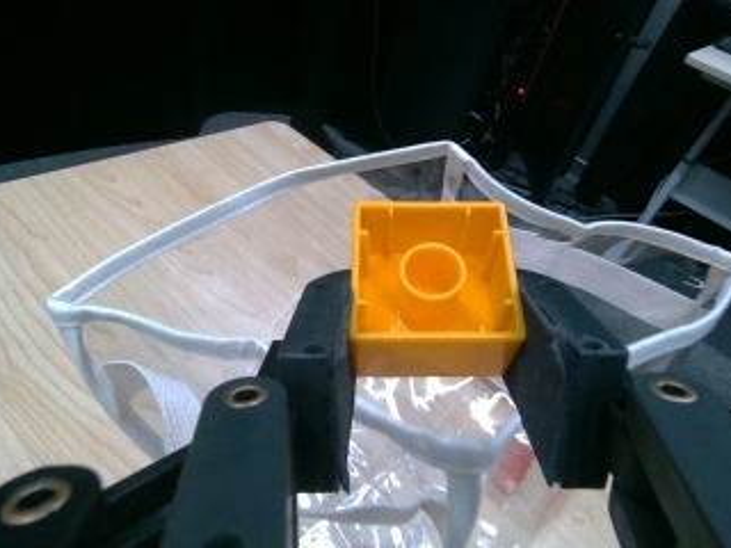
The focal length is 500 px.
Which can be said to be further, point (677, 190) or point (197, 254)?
point (677, 190)

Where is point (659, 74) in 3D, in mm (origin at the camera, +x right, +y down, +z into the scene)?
(1025, -698, 1673)

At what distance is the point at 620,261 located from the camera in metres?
0.312

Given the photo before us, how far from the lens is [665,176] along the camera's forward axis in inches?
69.64

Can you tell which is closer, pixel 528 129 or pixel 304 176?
pixel 304 176

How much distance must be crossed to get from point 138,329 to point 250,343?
0.166ft

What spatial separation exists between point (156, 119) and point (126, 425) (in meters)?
1.483

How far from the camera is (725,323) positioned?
164.7 cm

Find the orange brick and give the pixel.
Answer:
(432, 288)

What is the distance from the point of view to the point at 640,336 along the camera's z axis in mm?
310

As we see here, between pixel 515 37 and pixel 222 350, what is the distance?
1.965 meters

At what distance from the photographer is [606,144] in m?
1.907

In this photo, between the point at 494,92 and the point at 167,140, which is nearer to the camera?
the point at 167,140

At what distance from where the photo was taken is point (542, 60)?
1844mm

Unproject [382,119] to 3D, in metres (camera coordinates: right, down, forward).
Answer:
(0.063, -0.550, 1.769)

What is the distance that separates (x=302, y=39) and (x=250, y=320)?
139.2 centimetres

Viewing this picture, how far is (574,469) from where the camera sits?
0.073 meters

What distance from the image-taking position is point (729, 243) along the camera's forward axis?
5.990ft
